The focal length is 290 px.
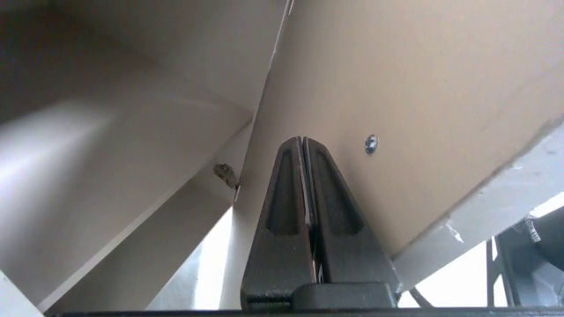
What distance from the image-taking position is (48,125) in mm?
362

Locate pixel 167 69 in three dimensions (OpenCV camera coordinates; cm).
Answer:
(-20.4, -17.0, 51.9)

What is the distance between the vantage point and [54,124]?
1.198ft

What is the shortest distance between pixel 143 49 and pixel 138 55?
0.54 inches

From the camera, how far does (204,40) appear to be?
18.46 inches

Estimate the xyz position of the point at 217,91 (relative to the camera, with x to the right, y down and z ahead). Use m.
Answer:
(-0.114, -0.130, 0.521)

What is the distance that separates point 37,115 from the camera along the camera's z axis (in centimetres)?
36.6

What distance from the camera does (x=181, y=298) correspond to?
2.020 ft

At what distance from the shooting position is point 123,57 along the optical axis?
49.9 cm

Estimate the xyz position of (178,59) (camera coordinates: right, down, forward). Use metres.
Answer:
(-0.179, -0.182, 0.503)

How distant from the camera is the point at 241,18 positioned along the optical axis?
1.407 ft

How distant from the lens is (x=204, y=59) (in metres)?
0.49

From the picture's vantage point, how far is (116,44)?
515mm
